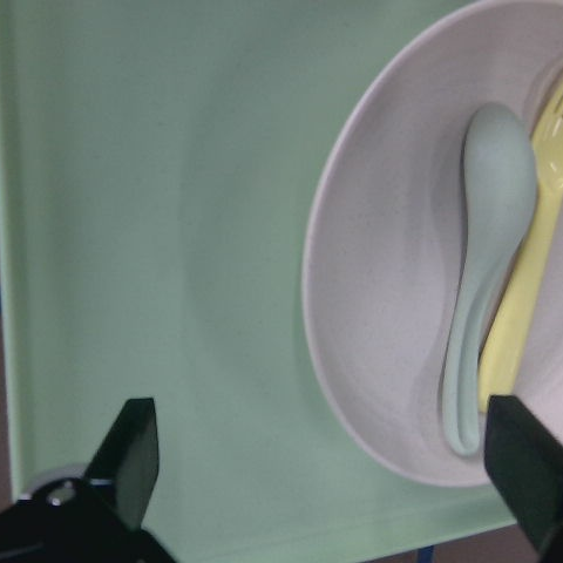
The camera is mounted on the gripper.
- the spoon at x=499, y=157 along-axis distance ahead of gripper: 7 centimeters
- the off-white plate at x=384, y=245 ahead of fingertips along the gripper's pointing direction: 6 centimeters
- Camera frame vertical offset sign from the gripper axis for the off-white plate at x=384, y=245: up
- lateral move to align with the off-white plate at x=384, y=245: right by 3 centimeters
- lateral and vertical fingertip move to the spoon at x=499, y=157: right by 7 centimeters and up by 7 centimeters
